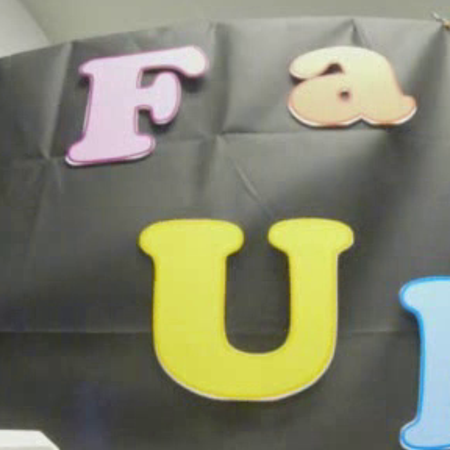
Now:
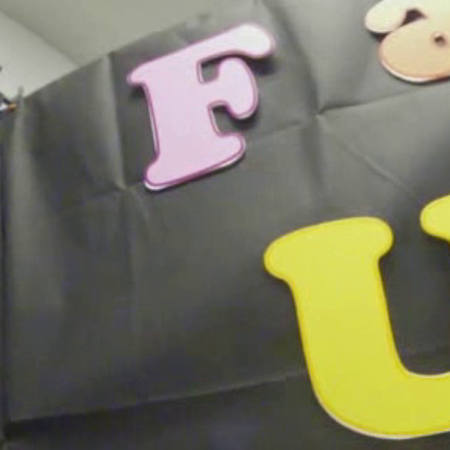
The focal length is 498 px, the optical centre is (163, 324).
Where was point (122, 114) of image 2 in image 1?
[65, 97]
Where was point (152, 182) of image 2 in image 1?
[71, 158]
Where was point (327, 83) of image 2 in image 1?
[237, 110]
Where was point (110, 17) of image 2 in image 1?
[91, 5]
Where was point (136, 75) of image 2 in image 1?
[87, 67]
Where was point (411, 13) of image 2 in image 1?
[333, 66]
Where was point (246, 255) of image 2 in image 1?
[127, 231]
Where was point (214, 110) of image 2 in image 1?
[140, 111]
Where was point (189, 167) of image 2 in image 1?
[104, 153]
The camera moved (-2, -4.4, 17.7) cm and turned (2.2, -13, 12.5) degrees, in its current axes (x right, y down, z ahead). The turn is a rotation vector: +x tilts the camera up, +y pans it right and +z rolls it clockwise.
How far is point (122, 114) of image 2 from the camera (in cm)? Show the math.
Match in image 1: (65, 97)
Lens distortion: too large to triangulate
Depth by eye ≈ 92.7 cm
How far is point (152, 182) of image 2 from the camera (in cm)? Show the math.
Match in image 1: (71, 158)
Lens distortion: too large to triangulate
Depth by eye ≈ 84.7 cm
